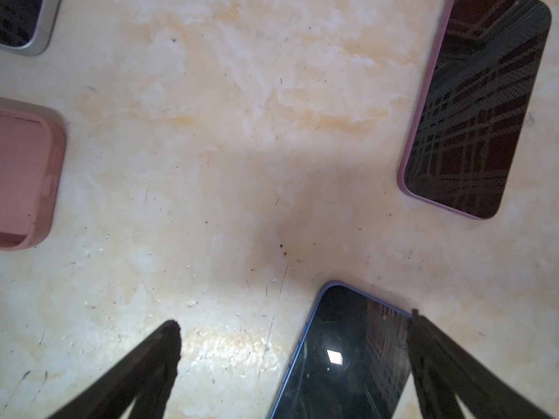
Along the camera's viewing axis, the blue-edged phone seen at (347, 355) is 142 millimeters out.
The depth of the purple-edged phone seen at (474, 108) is 147 millimeters.
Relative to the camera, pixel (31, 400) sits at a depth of 150 millimeters.
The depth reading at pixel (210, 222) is 152 millimeters.
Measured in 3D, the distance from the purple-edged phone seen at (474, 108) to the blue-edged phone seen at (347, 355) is 171 millimeters.
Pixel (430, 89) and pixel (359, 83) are 46 millimeters apart.
